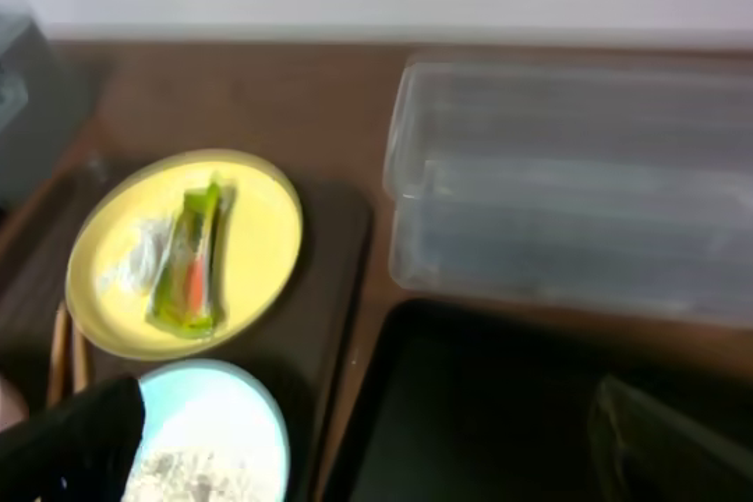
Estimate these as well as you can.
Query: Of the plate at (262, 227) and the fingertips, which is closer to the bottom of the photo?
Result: The fingertips are nearer the bottom of the photo than the plate at (262, 227).
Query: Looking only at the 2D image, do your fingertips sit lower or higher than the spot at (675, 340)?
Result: In the 2D image, the fingertips appear lower than the spot at (675, 340).
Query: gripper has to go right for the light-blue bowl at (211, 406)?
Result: no
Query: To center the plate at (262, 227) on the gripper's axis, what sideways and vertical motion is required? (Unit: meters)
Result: The sideways and vertical offset from the gripper's axis to the plate at (262, 227) is 0.08 meters left and 0.07 meters down.
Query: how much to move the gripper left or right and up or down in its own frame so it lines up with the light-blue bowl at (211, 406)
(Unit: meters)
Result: It's 0.09 meters left and 0.13 meters down in the gripper's frame.
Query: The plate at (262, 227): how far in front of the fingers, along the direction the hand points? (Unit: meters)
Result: Roughly 0.28 meters ahead of the tips.
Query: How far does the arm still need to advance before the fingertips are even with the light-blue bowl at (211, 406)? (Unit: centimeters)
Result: About 14 centimeters, forward only.
